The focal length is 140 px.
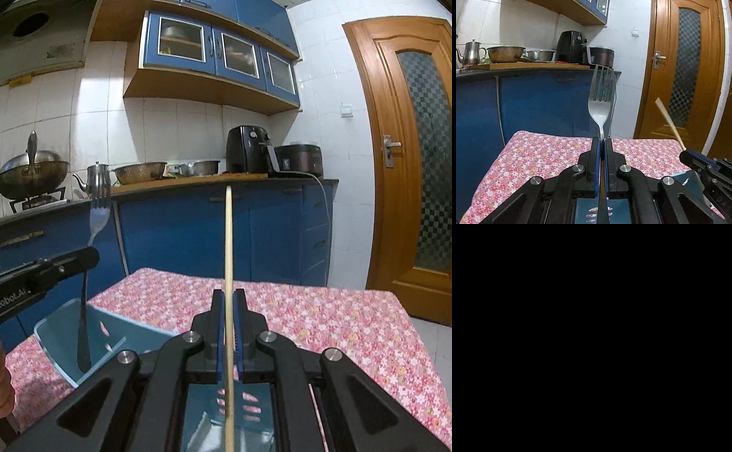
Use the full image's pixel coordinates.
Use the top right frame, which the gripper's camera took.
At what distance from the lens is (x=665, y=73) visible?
1170 millimetres

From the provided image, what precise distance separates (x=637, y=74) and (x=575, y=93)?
83.9 centimetres

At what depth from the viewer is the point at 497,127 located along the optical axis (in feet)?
1.246

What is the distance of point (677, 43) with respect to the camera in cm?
103.8

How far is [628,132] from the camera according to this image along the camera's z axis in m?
1.545

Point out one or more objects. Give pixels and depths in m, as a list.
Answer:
- fork [601, 101]: 0.149 m

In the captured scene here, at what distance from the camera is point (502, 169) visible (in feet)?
0.748

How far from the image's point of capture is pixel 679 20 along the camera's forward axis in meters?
0.954

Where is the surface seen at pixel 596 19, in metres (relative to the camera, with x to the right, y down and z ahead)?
(0.014, -0.948, 1.186)

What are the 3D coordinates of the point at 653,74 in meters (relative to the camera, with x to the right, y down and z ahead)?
(0.583, -0.370, 1.220)

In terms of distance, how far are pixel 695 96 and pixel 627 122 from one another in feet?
2.650

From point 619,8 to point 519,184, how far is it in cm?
169.9

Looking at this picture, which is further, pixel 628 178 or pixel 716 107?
pixel 716 107

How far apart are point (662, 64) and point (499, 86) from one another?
1311 mm

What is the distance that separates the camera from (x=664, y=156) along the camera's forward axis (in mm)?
353

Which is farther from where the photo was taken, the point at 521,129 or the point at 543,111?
the point at 543,111

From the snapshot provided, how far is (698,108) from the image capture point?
43.92 inches

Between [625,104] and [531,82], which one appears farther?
[625,104]
